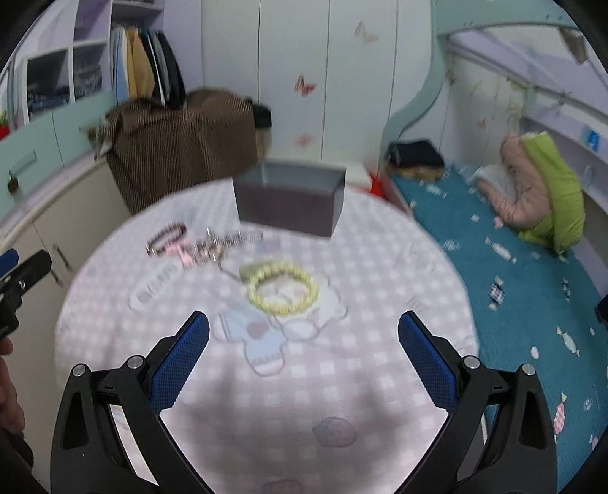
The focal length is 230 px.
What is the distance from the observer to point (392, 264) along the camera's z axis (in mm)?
275

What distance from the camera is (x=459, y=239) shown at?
2.508ft

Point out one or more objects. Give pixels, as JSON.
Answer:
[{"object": "bed", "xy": [513, 285]}]

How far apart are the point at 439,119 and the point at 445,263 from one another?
139.0cm

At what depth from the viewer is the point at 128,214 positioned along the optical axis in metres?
0.831

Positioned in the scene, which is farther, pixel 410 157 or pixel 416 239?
pixel 410 157

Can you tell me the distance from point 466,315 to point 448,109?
4.927 ft

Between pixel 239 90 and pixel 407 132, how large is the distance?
1.063m

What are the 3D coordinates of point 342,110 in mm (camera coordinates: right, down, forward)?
(231, -811, 1214)

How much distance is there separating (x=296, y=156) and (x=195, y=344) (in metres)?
1.471

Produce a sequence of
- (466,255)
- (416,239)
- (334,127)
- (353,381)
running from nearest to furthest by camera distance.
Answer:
(353,381) < (416,239) < (466,255) < (334,127)

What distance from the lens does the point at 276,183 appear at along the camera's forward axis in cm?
29.5

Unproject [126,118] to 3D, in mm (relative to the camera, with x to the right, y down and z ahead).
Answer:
(-714, -518, 633)

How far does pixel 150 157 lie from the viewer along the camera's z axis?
2.226 feet

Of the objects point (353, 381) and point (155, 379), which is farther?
point (353, 381)

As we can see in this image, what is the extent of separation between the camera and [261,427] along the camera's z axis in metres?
0.138

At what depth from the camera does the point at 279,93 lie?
3.819 feet

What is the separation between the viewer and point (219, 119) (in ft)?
2.383
